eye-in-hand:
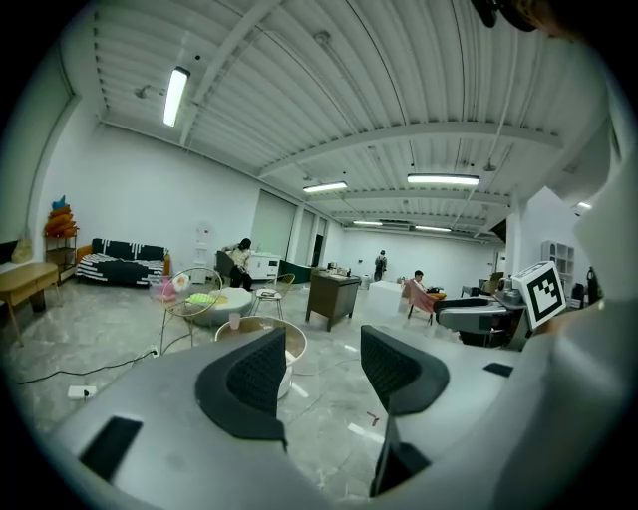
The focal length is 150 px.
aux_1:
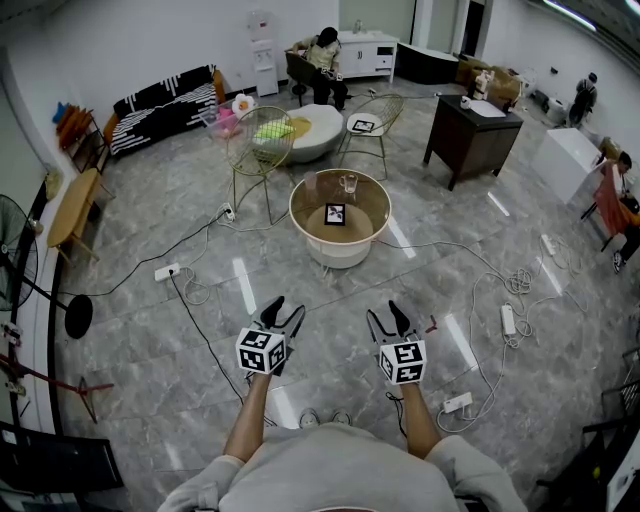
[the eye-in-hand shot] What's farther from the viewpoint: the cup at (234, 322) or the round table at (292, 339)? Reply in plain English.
The farther one is the round table.

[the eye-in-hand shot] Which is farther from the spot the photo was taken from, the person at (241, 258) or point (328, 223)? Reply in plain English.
Probably point (328, 223).

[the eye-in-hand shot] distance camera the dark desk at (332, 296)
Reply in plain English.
Around 1.9 metres.

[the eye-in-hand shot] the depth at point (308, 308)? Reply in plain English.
I'd estimate 2.2 metres.

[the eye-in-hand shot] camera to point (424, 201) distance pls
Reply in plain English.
3.4 metres.

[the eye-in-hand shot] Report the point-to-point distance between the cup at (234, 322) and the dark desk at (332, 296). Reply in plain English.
Looks like 1.3 metres.

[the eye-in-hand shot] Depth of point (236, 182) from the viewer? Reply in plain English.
Approximately 3.1 metres.

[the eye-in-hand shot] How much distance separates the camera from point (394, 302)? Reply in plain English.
It's 2.9 metres away.

